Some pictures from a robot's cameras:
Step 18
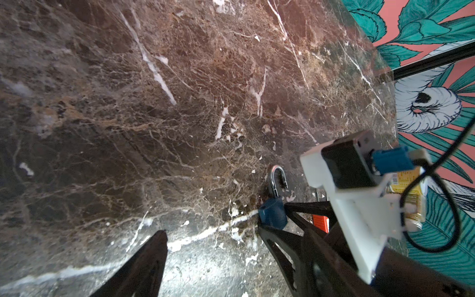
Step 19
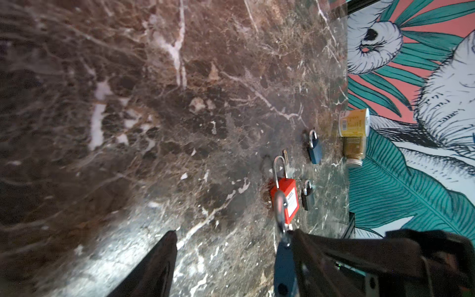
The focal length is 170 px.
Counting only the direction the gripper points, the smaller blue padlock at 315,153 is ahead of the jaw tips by 21.4 centimetres.
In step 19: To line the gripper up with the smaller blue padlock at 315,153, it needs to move 16.2 centimetres to the right.
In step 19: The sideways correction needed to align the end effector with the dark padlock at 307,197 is 13.8 centimetres to the right.
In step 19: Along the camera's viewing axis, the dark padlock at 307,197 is 30.0 centimetres out.
